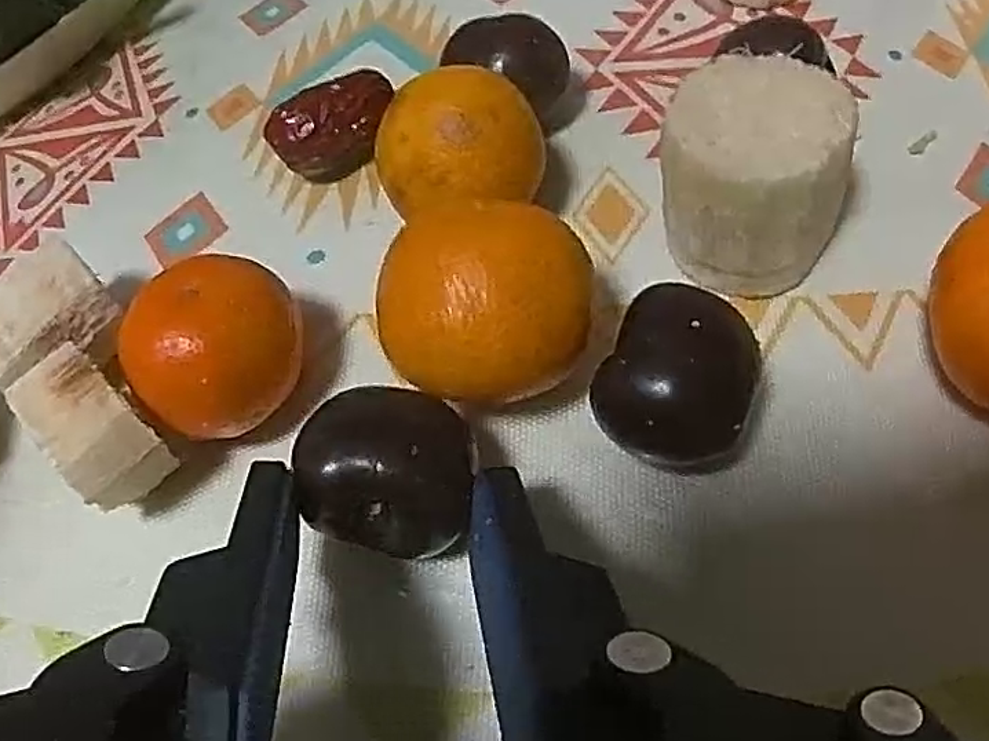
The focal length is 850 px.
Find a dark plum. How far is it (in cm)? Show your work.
Position in the image: (384, 467)
Edges: (374, 551), (392, 388)
Size in the image = sqrt((392 - 374)**2 + (551 - 388)**2) = 164 px
Real size ~ 2.5 cm
Distance = focal length * real size / size in the image = 850 * 2.5 / 164 = 13.0 cm
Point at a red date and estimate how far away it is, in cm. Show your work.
Position in the image: (329, 123)
Edges: (313, 84), (360, 168)
Size in the image = sqrt((360 - 313)**2 + (168 - 84)**2) = 96 px
Real size ~ 2.2 cm
Distance = focal length * real size / size in the image = 850 * 2.2 / 96 = 19.5 cm
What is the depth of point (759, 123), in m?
0.129
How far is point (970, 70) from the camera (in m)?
0.162
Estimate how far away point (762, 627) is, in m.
0.109
